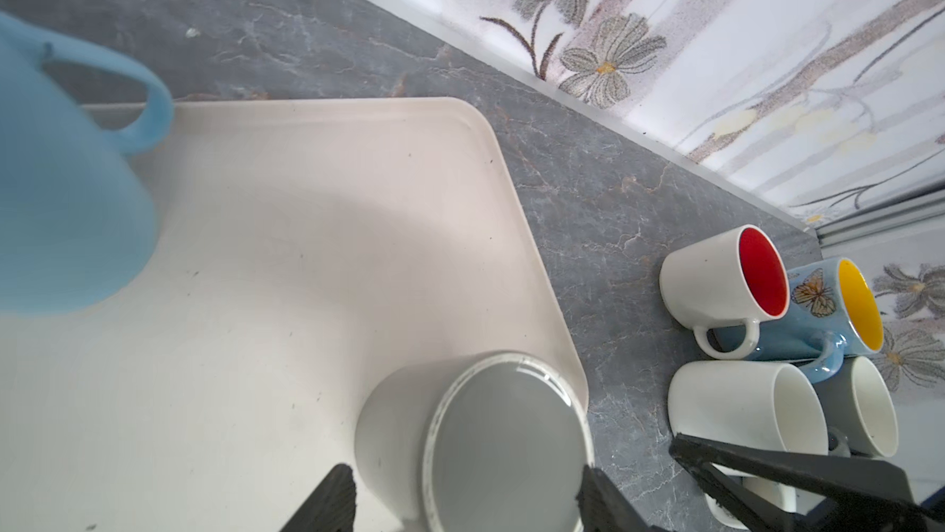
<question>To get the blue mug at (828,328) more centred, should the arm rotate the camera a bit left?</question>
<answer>no</answer>
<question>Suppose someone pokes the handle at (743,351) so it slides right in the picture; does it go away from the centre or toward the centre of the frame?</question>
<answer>away from the centre</answer>
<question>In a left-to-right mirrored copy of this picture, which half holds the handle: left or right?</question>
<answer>left</answer>
